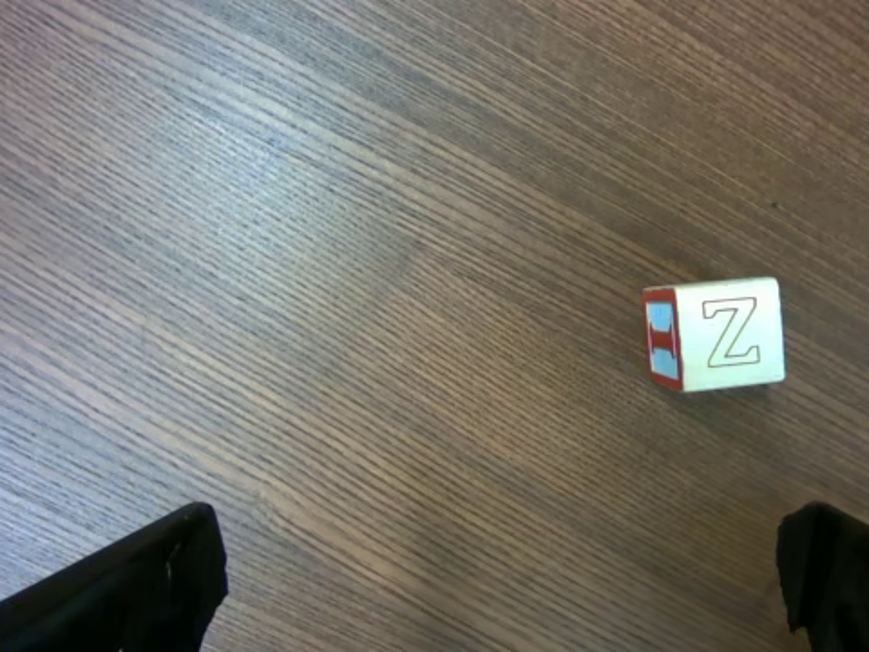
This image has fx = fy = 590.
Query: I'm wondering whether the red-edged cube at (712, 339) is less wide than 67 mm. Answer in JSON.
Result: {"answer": true}
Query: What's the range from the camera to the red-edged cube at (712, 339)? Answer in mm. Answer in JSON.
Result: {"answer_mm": 163}
